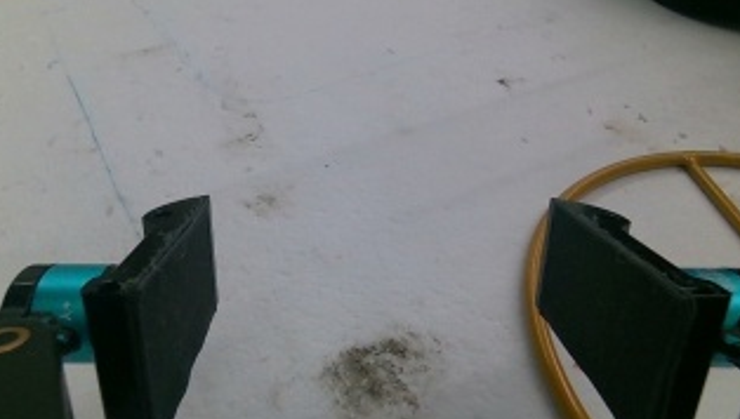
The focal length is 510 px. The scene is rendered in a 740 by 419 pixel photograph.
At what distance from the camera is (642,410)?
7.8 cm

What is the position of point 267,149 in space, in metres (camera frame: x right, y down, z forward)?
(-0.043, -0.025, 0.214)

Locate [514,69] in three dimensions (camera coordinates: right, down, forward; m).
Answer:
(0.074, -0.072, 0.273)

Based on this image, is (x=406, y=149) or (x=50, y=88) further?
(x=50, y=88)

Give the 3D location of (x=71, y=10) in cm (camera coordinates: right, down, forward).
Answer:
(-18.6, -12.5, 30.9)

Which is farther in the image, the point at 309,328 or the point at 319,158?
the point at 319,158

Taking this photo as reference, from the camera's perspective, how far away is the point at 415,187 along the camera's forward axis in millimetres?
201

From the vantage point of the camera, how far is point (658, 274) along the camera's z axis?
78 millimetres

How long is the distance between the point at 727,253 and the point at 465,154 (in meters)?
0.098

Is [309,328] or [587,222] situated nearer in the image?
[587,222]

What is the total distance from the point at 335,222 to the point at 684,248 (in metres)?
0.122

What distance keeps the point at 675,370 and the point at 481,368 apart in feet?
0.250

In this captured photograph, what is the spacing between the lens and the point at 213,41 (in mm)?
284

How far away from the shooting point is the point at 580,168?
0.215 m

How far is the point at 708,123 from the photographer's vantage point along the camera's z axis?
243 millimetres

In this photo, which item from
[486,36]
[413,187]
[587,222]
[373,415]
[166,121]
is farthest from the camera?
[486,36]

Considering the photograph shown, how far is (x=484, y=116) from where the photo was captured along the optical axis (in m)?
0.240

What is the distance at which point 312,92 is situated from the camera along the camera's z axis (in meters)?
0.248

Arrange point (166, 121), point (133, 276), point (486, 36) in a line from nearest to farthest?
point (133, 276)
point (166, 121)
point (486, 36)

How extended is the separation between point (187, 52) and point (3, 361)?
9.58 inches

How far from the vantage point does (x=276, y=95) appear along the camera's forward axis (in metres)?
0.246

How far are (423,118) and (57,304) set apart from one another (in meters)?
0.185

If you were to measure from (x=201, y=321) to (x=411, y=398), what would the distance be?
0.067 meters
